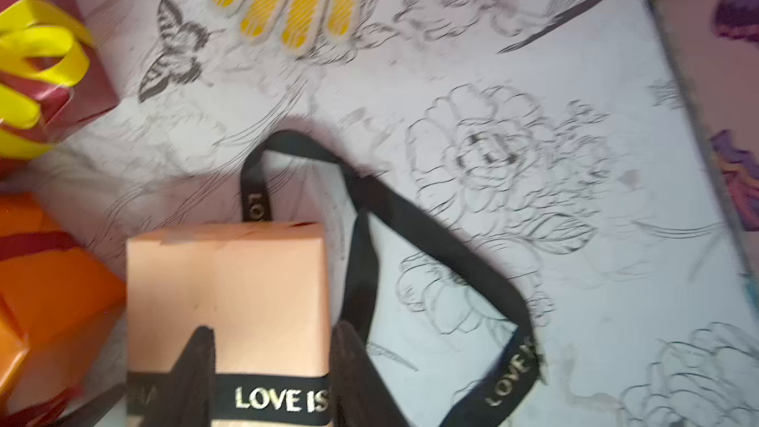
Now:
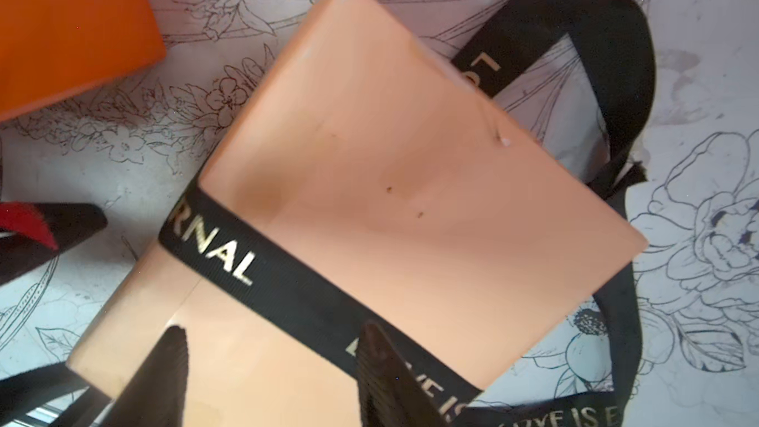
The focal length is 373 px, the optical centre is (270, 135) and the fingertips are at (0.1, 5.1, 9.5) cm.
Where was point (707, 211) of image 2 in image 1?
[451, 163]
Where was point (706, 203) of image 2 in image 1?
[445, 160]
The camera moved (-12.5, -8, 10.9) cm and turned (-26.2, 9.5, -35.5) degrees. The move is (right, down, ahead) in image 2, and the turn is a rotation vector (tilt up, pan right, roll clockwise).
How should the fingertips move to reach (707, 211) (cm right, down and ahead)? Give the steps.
Match in image 1: (451, 163)
Lens distortion: small
Without the rotation = (451, 163) rotated by (26.2, -9.5, 35.5) degrees = (387, 81)
Disparity in x = 387 - 707 = -320 px
Pixels from centre = 387 - 270 = 117 px
Depth = (focal length * move right - pixels from centre * move ahead) / disparity = (373 * (-12.5) - 117 * 10.9) / (-320) = (-4662.5 - 1275.3) / (-320) = -5937.8 / (-320) = 18.6 cm
Right of the camera ≈ 21.9 cm
Down from the camera ≈ 3.5 cm
From the fingertips = (right, down, depth) - fingertips = (21.9, 3.5, 18.6) - (0.1, 5.1, 9.5) = (21.8, -1.6, 9.1) cm
Between the fingers? no
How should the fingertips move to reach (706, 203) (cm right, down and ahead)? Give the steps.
Match in image 1: (445, 160)
Lens distortion: small
Without the rotation = (445, 160) rotated by (26.2, -9.5, 35.5) degrees = (385, 75)
Disparity in x = 385 - 706 = -321 px
Pixels from centre = 385 - 270 = 115 px
Depth = (focal length * move right - pixels from centre * move ahead) / disparity = (373 * (-12.5) - 115 * 10.9) / (-321) = (-4662.5 - 1253.5) / (-321) = -5916 / (-321) = 18.4 cm
Right of the camera ≈ 21.6 cm
Down from the camera ≈ 3.2 cm
From the fingertips = (right, down, depth) - fingertips = (21.6, 3.2, 18.4) - (0.1, 5.1, 9.5) = (21.5, -1.9, 8.9) cm
Between the fingers? no
